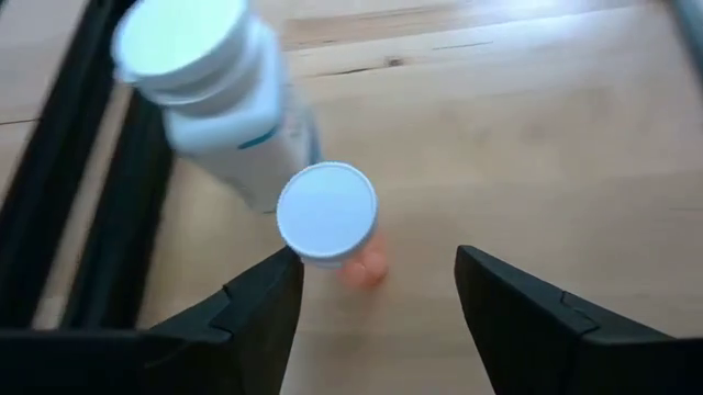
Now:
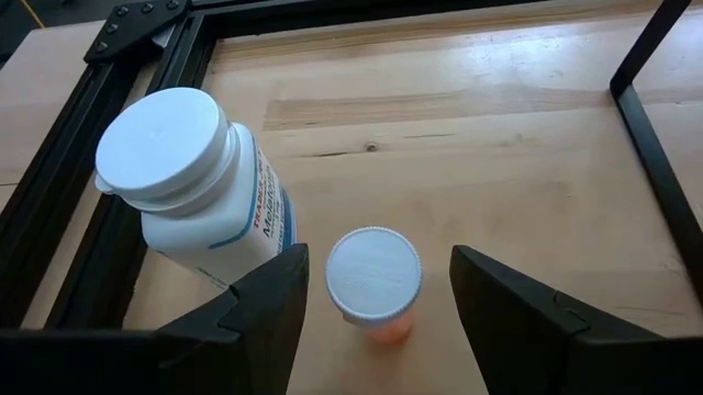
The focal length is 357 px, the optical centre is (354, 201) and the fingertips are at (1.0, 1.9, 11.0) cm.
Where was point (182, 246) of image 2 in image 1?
[211, 145]
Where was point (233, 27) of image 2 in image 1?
out of view
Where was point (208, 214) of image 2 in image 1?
[234, 111]
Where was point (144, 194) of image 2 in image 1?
[168, 82]
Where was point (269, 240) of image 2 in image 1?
[297, 144]
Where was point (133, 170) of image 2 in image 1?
[155, 57]
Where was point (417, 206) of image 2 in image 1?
[447, 119]
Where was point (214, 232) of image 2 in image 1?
[243, 130]
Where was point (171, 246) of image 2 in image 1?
[199, 146]
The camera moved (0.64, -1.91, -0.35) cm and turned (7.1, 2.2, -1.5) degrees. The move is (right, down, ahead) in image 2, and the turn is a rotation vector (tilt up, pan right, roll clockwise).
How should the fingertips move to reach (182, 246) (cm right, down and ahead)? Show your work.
Match in image 1: (211, 145)
Lens distortion: small
With the camera's turn undone = (211, 145) rotated by (-7.1, -2.2, 1.5) degrees = (198, 185)
Parallax in y = 185 - 246 = -61 px
Pixels from centre = 185 - 201 = -16 px
Depth = (focal length * move down - pixels from centre * move ahead) / parallax = (357 * (-1.91) - (-16) * (-0.35)) / (-61) = (-681.87 - 5.6) / (-61) = -687.47 / (-61) = 11.3 cm
Right of the camera = (x - centre x) * depth / focal length = (182 - 354) * 11.3 / 357 = -5.4 cm
Down from the camera = (y - centre y) * depth / focal length = (246 - 201) * 11.3 / 357 = 1.4 cm
From the fingertips = (right, down, depth) - fingertips = (-5.4, 1.4, 11.3) - (1.0, 1.9, 11.0) = (-6.4, -0.5, 0.3) cm
Between the fingers? no
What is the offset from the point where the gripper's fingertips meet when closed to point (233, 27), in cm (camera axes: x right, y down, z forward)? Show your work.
Match in image 1: out of view, so can't triangulate
Depth by eye: about 25.7 cm
Right of the camera = (x - centre x) * depth / focal length = (233 - 354) * 25.7 / 357 = -8.7 cm
Down from the camera = (y - centre y) * depth / focal length = (27 - 201) * 25.7 / 357 = -12.5 cm
From the fingertips = (right, down, depth) - fingertips = (-8.7, -12.5, 25.7) - (1.0, 1.9, 11.0) = (-9.7, -14.4, 14.7) cm
Between the fingers? no
